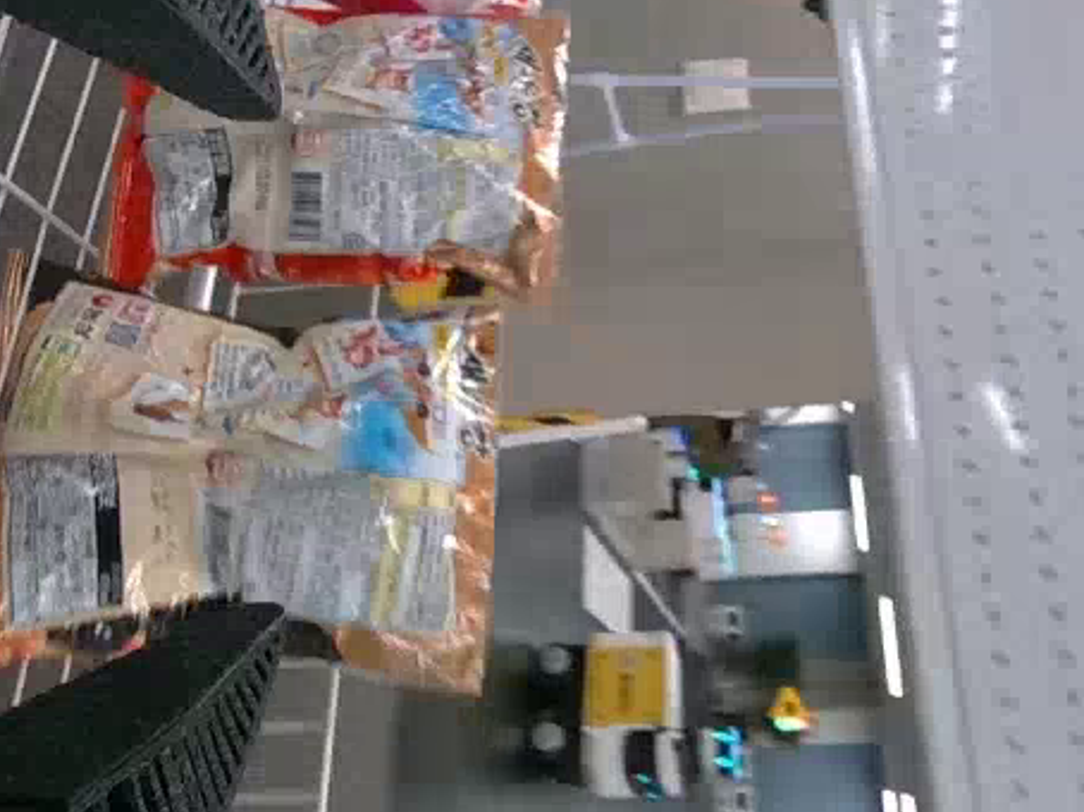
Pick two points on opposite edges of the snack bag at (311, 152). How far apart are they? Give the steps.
True size ≈ 19.9 cm
Edges: (124, 146), (556, 161)
Size in the image = √((556 - 124)² + (161 - 146)²) = 432 px
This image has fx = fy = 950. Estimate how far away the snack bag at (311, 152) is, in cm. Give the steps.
Distance = focal length · true size / size in the image = 950 · 19.9 / 432 = 43.8 cm
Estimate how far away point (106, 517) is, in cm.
33.9
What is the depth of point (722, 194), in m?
1.686
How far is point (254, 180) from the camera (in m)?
0.426
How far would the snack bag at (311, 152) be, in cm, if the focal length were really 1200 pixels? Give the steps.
Distance = focal length · true size / size in the image = 1200 · 19.9 / 432 = 55.3 cm
